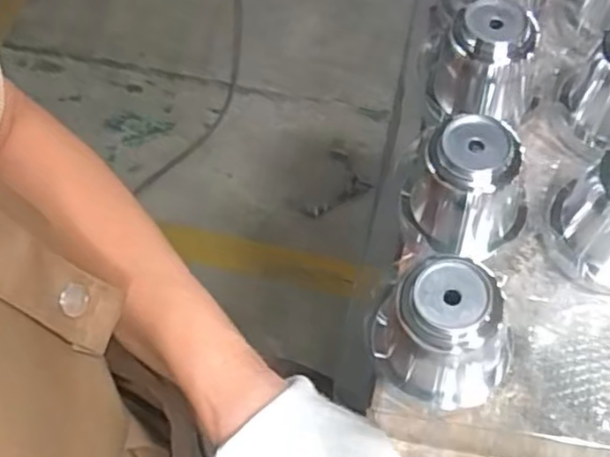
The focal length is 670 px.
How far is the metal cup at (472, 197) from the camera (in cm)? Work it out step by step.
Endpoints: (474, 115), (474, 261)
Real size ≈ 9.8 cm
Size in pixels = 261 - 115 = 146 px
Depth = focal length · real size / size in pixels = 670 · 9.8 / 146 = 45.0 cm
